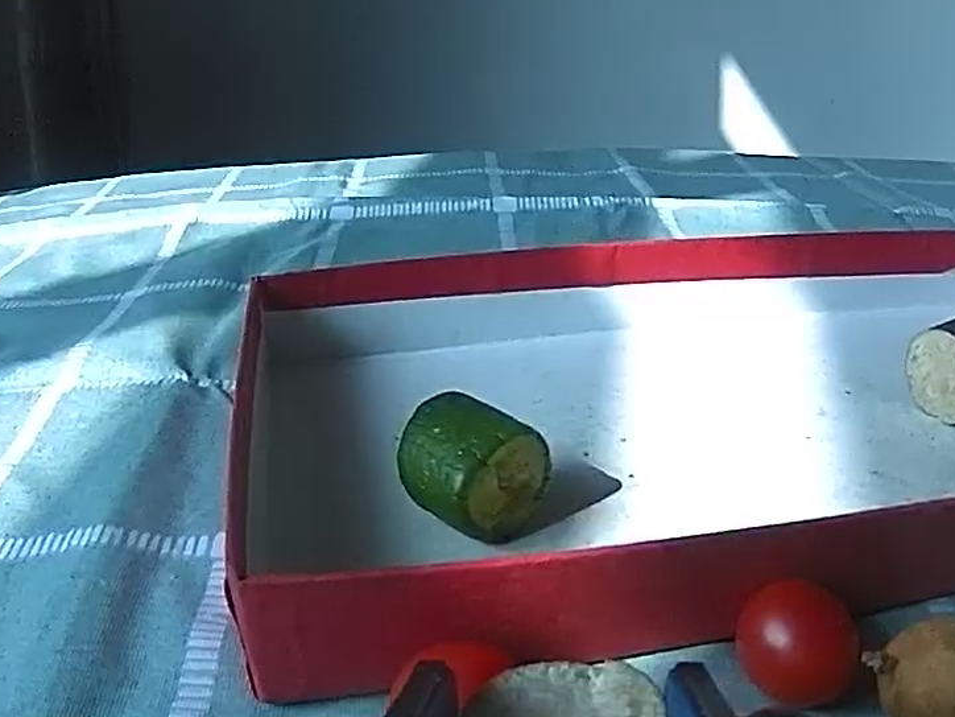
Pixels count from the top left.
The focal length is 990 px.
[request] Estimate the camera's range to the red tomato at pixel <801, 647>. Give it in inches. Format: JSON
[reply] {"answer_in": 7.6}
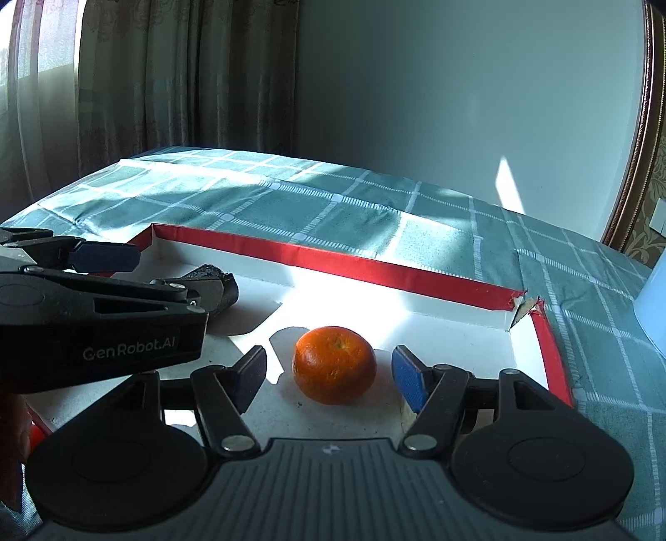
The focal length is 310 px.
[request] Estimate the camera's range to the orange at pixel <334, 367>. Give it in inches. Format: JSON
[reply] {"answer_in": 5.7}
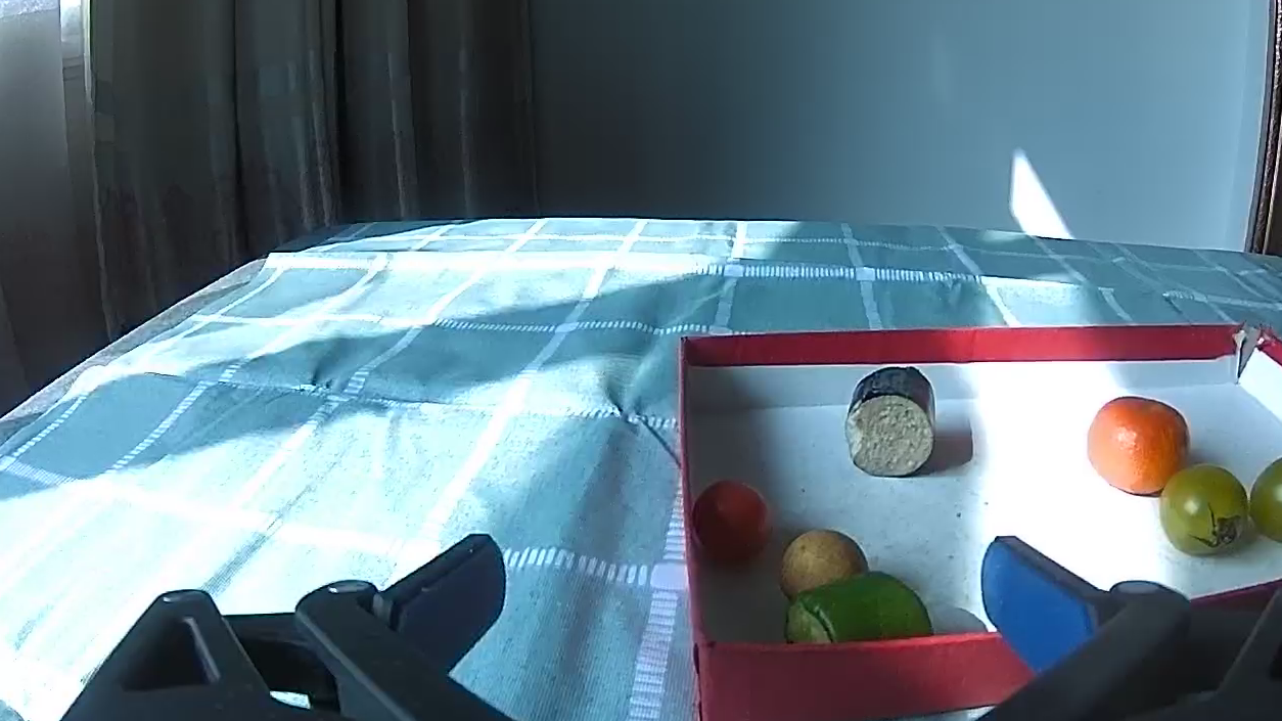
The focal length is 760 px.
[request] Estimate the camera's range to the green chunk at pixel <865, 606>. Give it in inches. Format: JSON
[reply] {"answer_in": 7.1}
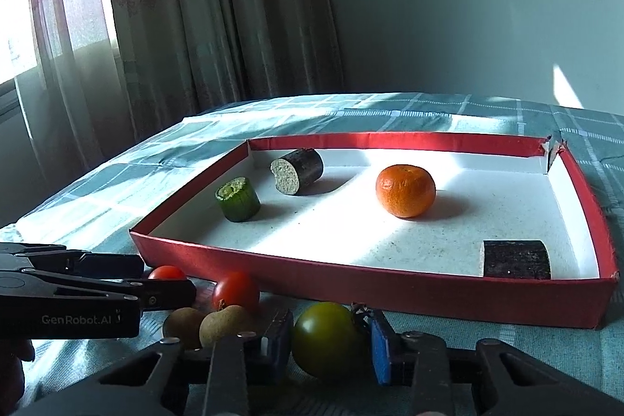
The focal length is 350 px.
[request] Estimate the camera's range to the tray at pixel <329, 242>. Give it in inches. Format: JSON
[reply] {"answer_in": 9.6}
